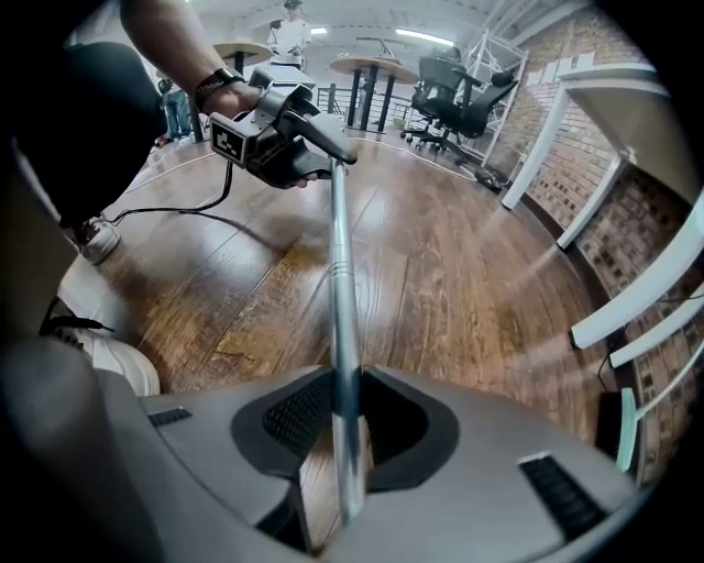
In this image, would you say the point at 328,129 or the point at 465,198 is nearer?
the point at 328,129

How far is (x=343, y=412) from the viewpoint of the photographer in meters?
0.084

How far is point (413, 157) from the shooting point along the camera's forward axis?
77.5 centimetres

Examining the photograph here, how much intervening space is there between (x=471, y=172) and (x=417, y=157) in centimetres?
61.0

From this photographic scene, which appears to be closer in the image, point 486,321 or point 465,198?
point 486,321

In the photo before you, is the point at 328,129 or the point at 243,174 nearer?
the point at 328,129

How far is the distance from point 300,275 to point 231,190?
1.037ft

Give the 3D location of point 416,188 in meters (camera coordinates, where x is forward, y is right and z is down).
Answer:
(0.448, 0.192, -0.275)

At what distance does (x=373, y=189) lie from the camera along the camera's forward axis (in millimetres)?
383

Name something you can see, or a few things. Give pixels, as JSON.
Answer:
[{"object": "handle", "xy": [340, 274]}]

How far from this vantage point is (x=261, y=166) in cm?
17.4

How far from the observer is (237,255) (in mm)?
198

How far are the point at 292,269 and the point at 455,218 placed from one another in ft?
1.359

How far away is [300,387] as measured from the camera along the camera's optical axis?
0.072 meters

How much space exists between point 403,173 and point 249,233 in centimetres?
55.3

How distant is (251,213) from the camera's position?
0.842ft

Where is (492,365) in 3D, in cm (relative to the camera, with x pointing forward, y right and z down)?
(15.6, 17.5, 11.0)

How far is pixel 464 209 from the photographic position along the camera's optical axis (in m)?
0.432
